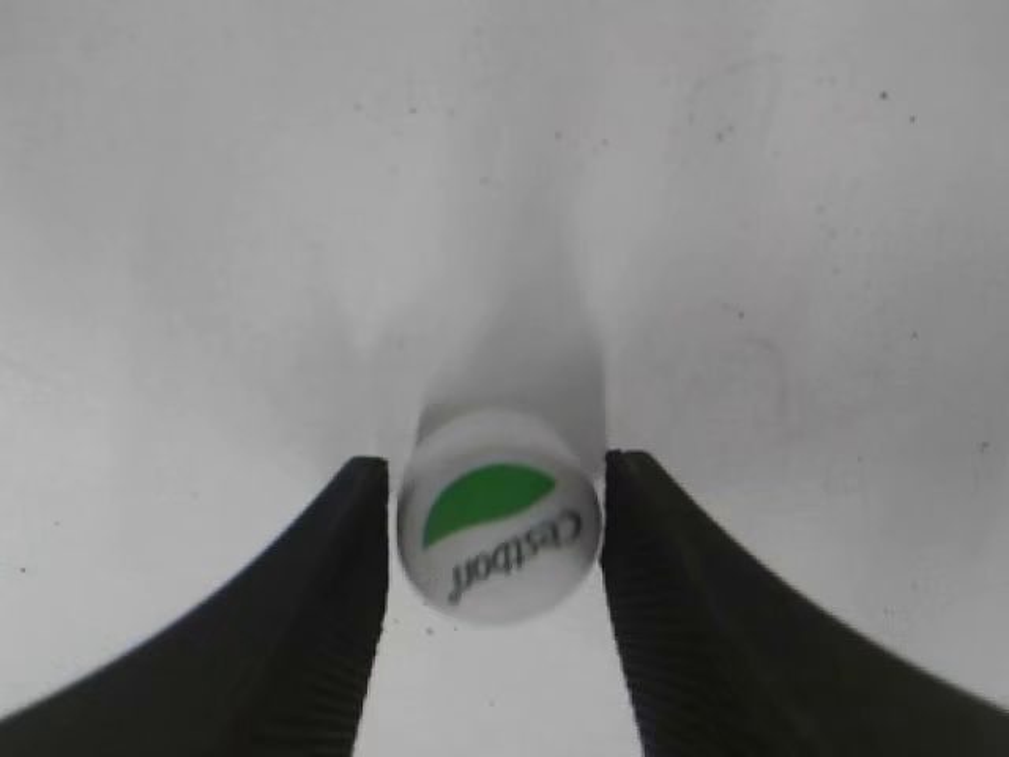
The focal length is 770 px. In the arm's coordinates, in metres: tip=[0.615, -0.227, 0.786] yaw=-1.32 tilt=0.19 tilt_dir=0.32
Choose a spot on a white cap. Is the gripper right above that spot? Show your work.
White cap: at (500, 538)
Where the gripper would land: (500, 512)
Error right in the image ≈ 0.000 m
Error up in the image ≈ 0.001 m
Image right, in the arm's axes = (cos(yaw), sin(yaw)) = (cos(-1.32), sin(-1.32)) = (0.248, -0.969)
Image up, in the arm's axes = (-sin(yaw), cos(yaw)) = (0.969, 0.248)
Move = error right × image right + error up × image up = 0.000 × (0.248, -0.969) + 0.001 × (0.969, 0.248) = (0.001, 0.000) m
Goal = tip + move = (0.615, -0.227) + (0.001, 0.000) = (0.616, -0.227) m
Distance to move = √(0.001² + 0.000²) = 0.001 m
Lined up (within 0.02 m)? 0.001 < 0.02, so yes
